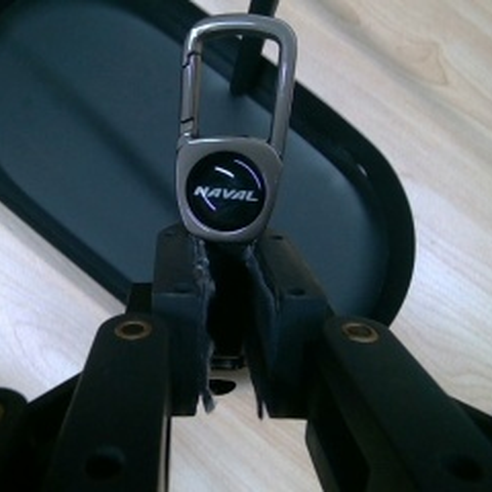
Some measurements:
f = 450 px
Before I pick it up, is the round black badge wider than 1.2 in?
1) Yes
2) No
2
